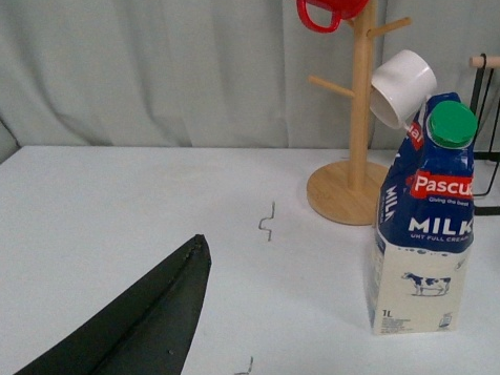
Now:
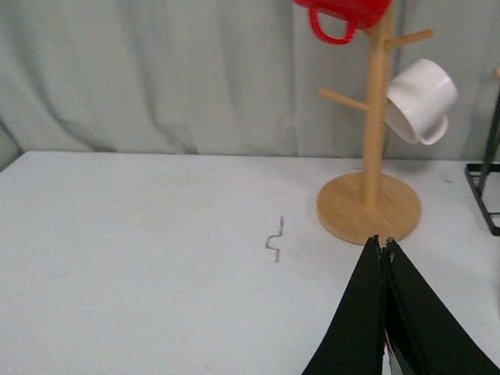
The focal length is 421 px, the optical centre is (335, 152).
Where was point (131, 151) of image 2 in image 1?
[127, 145]
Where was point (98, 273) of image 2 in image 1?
[98, 254]
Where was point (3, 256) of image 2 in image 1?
[6, 241]
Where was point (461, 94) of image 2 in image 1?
[442, 83]
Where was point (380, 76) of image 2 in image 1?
[364, 64]
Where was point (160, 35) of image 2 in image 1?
[156, 30]
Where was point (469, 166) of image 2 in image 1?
hidden
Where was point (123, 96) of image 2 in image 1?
[120, 89]
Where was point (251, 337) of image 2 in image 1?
[246, 307]
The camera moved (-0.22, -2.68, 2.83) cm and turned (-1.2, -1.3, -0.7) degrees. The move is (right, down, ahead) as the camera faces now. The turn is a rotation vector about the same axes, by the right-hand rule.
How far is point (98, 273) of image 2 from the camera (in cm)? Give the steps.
In image 1: (98, 254)
Lens distortion: small
Corrected for the turn = (98, 254) rotated by (1.2, 1.3, 0.7) degrees = (110, 241)
Disparity in y = 241 - 273 = -32 px
Pixels from centre = 241 - 152 = 89 px
Depth = (focal length × move down - pixels from centre × move ahead) / disparity = (421 × (-2.68) - 89 × 2.83) / (-32) = (-1128.28 - 251.87) / (-32) = -1380.15 / (-32) = 43.1 cm
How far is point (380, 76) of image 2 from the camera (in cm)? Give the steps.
In image 1: (364, 64)
Lens distortion: small
Corrected for the turn = (364, 64) rotated by (1.2, 1.3, 0.7) degrees = (375, 55)
Disparity in y = 55 - 76 = -21 px
Pixels from centre = 55 - 152 = -97 px
Depth = (focal length × move down - pixels from centre × move ahead) / disparity = (421 × (-2.68) - (-97) × 2.83) / (-21) = (-1128.28 - (-274.51)) / (-21) = -853.77 / (-21) = 40.7 cm
